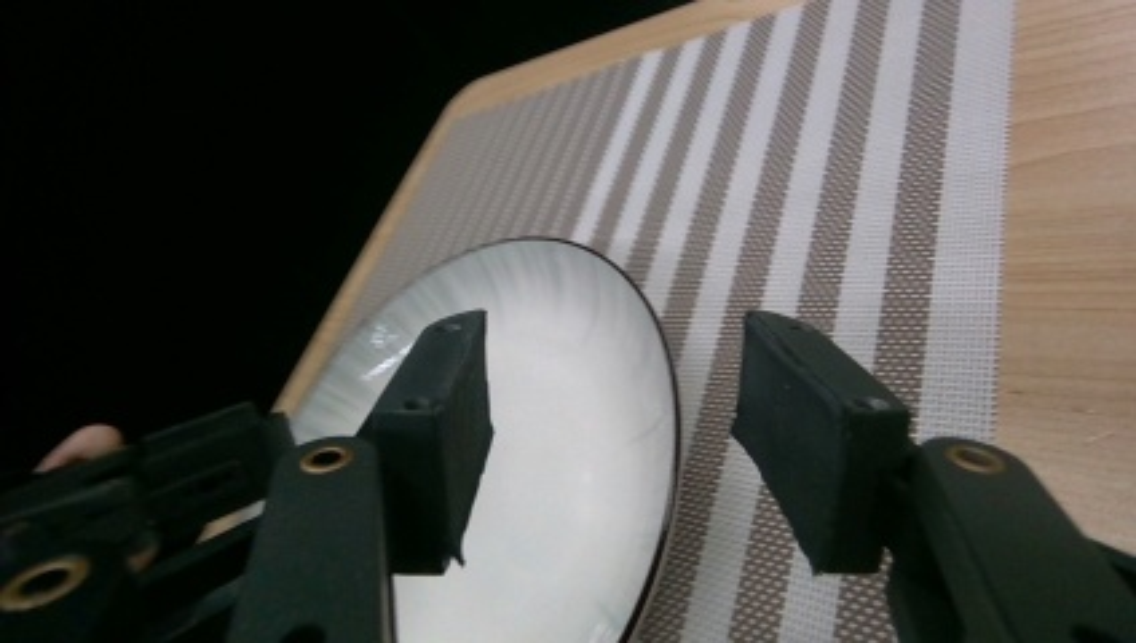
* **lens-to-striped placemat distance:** 19.2 cm.
